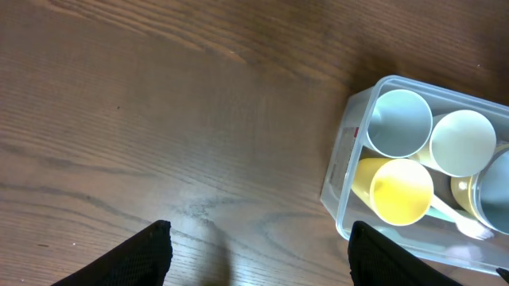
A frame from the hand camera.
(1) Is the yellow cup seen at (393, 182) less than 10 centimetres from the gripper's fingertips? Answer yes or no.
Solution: no
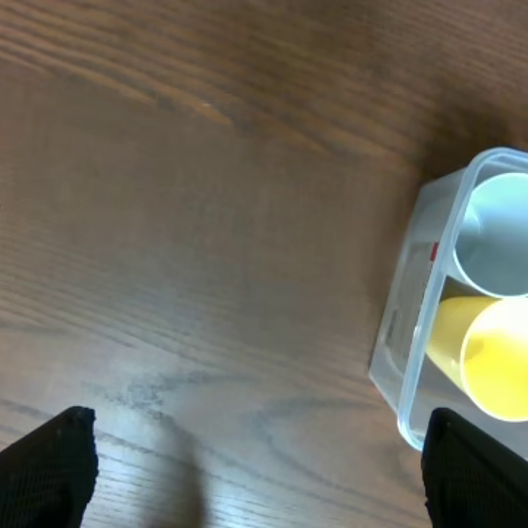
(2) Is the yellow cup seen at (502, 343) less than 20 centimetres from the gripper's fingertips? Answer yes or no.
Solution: no
